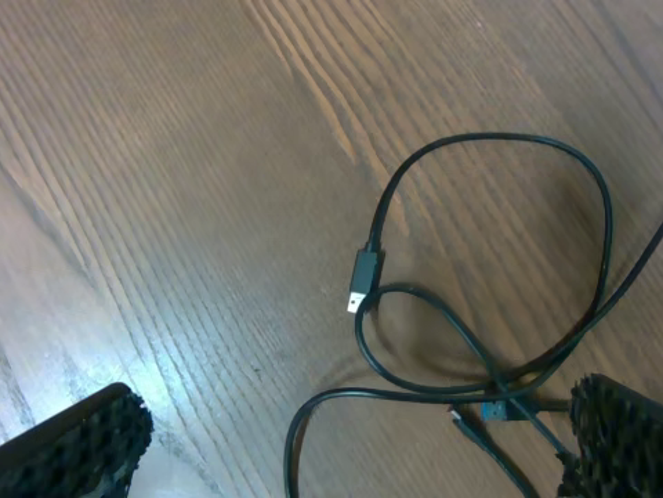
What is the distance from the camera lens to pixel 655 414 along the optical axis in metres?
0.071

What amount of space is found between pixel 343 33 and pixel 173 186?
6.24 inches

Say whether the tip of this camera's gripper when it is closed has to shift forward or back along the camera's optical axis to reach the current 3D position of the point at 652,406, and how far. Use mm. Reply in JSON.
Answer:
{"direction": "back", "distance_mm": 21}

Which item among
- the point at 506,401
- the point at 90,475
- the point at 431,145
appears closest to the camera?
the point at 90,475

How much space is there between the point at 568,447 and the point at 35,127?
402mm

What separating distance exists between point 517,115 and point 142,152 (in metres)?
0.256

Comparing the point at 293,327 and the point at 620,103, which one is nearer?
the point at 293,327

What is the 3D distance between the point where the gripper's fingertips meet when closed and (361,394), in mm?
188

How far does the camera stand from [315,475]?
0.268m

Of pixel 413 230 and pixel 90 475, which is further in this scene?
pixel 413 230

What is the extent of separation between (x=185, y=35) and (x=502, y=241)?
26.0 centimetres

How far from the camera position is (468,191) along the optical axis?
0.296m

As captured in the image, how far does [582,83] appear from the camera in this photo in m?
0.308

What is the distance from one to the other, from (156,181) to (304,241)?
0.345ft

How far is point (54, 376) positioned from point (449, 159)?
11.24 inches

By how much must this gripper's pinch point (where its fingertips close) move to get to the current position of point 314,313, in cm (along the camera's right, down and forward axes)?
(-1.5, 0.6, 18.9)

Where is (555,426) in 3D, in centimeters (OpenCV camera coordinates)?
(14.0, 11.0, 26.9)

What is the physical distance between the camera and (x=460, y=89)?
308 millimetres

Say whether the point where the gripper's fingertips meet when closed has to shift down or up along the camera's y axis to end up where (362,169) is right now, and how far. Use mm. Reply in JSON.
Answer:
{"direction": "up", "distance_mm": 87}

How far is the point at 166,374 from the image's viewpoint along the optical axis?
0.280 metres

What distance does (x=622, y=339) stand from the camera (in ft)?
0.910

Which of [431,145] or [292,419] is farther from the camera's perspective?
[431,145]

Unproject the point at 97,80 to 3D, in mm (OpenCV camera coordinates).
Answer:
(-159, -115, 314)

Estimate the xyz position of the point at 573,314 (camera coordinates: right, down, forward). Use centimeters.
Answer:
(15.7, 4.3, 28.1)

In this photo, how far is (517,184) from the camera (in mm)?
296

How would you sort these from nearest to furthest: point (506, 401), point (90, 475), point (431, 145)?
point (90, 475) < point (506, 401) < point (431, 145)

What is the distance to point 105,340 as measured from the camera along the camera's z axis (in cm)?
28.4
